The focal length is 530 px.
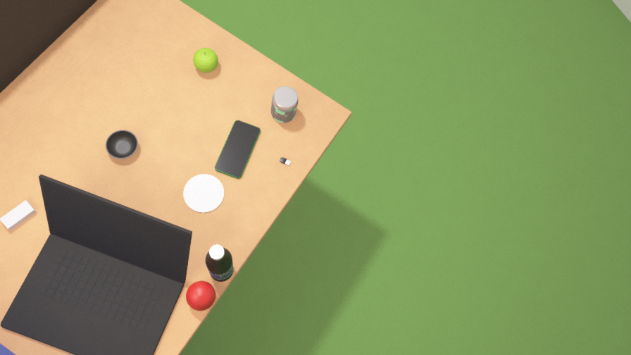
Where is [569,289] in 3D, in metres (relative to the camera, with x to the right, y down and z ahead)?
(1.042, 0.461, 2.157)

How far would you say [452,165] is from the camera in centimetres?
227.5

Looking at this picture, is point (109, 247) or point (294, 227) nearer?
point (109, 247)

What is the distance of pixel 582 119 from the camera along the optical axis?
243.7cm

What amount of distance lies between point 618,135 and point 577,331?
3.098 ft

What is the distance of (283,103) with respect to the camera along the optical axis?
4.533 feet

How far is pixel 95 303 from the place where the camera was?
1.239 meters

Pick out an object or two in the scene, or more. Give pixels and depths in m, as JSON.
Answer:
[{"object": "laptop", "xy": [100, 276], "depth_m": 1.261}, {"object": "jar", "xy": [284, 104], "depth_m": 1.381}, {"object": "coaster", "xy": [203, 193], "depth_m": 1.369}, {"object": "phone", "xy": [237, 149], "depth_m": 1.415}]

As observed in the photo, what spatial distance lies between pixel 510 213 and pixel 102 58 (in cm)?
169.2

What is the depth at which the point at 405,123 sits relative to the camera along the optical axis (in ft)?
7.588

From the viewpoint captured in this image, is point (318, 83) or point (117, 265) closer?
point (117, 265)

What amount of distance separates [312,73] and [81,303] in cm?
144.0

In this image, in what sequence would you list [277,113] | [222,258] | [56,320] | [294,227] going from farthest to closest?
[294,227] → [277,113] → [56,320] → [222,258]

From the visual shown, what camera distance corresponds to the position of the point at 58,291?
1.239 meters

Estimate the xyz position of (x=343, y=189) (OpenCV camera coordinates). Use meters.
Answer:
(0.115, 0.048, 2.176)

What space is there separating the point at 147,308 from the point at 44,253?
0.927 ft

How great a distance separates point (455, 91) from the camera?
7.872ft

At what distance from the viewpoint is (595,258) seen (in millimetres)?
2217
